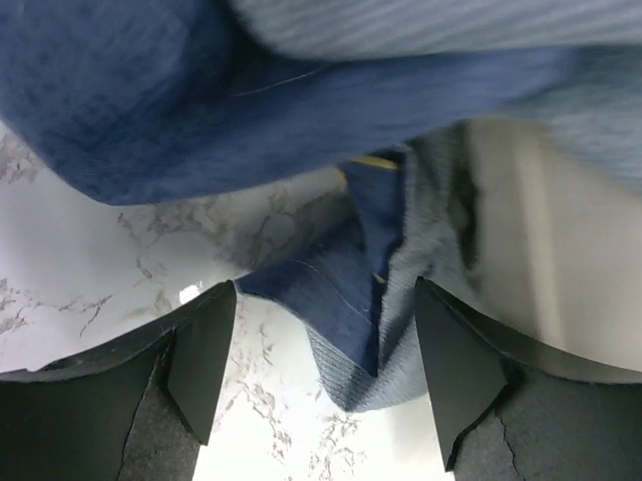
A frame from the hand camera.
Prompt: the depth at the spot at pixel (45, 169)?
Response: about 119 mm

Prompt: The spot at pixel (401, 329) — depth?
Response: about 174 mm

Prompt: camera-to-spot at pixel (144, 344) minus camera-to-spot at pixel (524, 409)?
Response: about 21 mm

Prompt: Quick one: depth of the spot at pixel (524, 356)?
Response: about 79 mm

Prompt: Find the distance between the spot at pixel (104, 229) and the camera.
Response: about 133 mm

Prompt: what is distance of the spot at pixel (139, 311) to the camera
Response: about 147 mm

